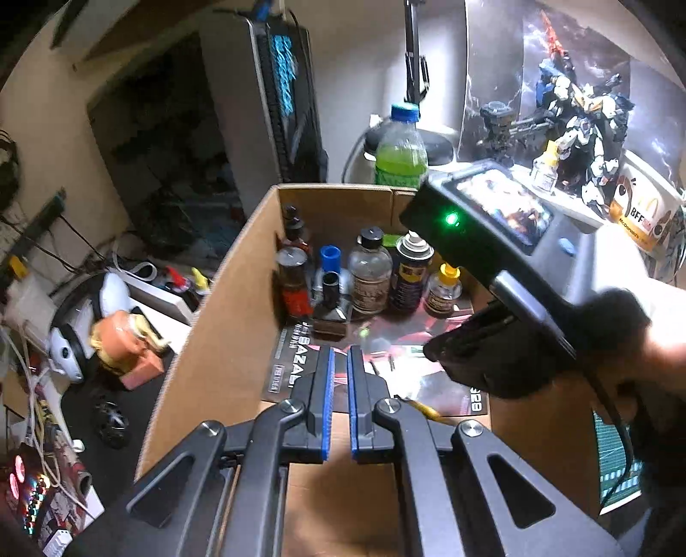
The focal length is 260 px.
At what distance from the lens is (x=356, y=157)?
0.397 metres

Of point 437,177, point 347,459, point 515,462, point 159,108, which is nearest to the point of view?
point 515,462

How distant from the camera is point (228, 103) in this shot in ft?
0.853

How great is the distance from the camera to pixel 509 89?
29.1cm

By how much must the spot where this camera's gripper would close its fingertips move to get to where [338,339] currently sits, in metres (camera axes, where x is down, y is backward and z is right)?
(0.029, -0.189, -0.004)

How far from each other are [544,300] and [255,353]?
0.252m

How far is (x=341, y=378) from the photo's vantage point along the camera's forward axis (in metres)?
0.283

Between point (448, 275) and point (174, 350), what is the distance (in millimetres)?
387

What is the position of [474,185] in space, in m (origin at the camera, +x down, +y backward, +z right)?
(-0.039, -0.088, 0.051)

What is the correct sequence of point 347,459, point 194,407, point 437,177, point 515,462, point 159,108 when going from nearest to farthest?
point 515,462, point 437,177, point 194,407, point 347,459, point 159,108

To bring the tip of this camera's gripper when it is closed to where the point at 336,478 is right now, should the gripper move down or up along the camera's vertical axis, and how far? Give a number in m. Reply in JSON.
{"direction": "down", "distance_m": 0.156}

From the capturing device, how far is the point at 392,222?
29.6 cm

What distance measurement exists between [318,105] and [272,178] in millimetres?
246

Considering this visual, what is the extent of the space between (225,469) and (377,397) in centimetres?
5.8

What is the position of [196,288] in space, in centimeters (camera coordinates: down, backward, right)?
(0.2, -41.9, -25.7)

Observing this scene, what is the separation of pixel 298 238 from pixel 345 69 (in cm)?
38.5

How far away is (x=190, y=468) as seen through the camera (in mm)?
53

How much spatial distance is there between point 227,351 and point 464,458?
19.1 cm

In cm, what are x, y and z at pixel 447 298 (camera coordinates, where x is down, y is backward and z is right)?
(1.4, -31.8, 13.4)

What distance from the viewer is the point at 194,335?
0.508ft

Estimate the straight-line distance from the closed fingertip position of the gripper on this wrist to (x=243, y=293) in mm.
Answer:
133

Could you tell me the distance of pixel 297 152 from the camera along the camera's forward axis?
0.366 meters

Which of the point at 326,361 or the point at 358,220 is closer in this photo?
the point at 326,361

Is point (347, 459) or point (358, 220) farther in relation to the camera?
point (358, 220)

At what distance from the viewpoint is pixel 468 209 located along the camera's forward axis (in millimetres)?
85

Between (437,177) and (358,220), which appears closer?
(437,177)

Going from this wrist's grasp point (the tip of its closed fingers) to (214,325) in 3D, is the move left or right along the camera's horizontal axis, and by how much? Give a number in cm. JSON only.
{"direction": "left", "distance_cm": 9.5}
